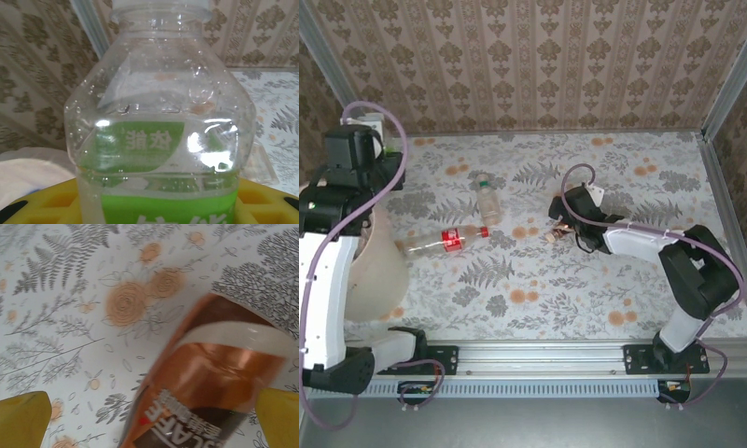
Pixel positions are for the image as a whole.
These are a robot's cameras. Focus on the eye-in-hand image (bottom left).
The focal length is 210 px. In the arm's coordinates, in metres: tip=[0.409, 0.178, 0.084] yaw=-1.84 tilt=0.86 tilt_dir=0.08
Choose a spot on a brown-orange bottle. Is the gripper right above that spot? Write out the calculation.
Brown-orange bottle: at (207, 389)
Spot straight below the gripper: (186, 398)
Offset right in the picture ≈ 0.025 m
Offset up in the picture ≈ 0.004 m
Picture right, in the arm's axes = (cos(yaw), sin(yaw)) = (cos(-1.84), sin(-1.84)) = (-0.266, -0.964)
Picture up, in the arm's axes = (-sin(yaw), cos(yaw)) = (0.964, -0.266)
Move = offset right * picture right + offset up * picture up = 0.025 * (-0.266, -0.964) + 0.004 * (0.964, -0.266) = (-0.003, -0.025) m
New position = tip + move = (0.409, 0.178) + (-0.003, -0.025) = (0.406, 0.153) m
Length of the move = sqrt((-0.003)^2 + (-0.025)^2) = 0.025 m
Lined up (within 0.02 m)? 0.025 >= 0.02, so no
